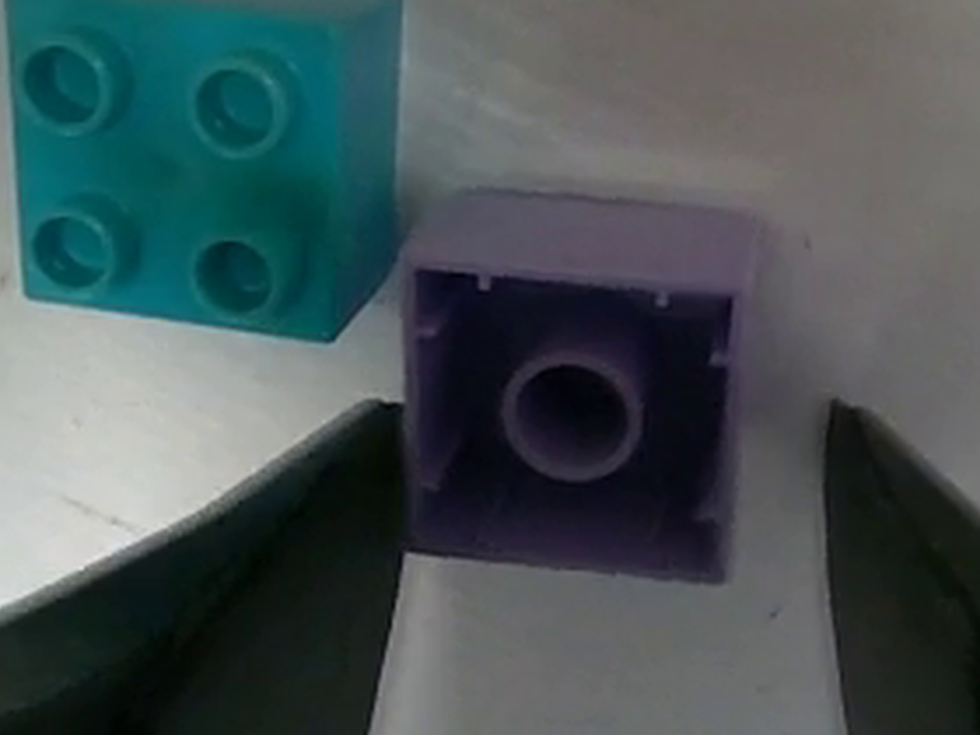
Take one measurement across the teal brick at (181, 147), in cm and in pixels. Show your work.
Physical size ≈ 3.5 cm
Opposite edges: (16, 145), (394, 151)
Apparent size = √((394 − 16)² + (151 − 145)²) = 378 px
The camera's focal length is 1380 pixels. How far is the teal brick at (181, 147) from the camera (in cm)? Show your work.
Distance from the camera = focal length × physical size ÷ apparent size = 1380 × 3.5 ÷ 378 = 12.8 cm
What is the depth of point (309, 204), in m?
0.126
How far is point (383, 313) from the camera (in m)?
0.151
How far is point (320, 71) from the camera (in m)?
0.122
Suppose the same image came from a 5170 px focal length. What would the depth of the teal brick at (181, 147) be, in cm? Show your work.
Distance from the camera = focal length × physical size ÷ apparent size = 5170 × 3.5 ÷ 378 = 47.9 cm
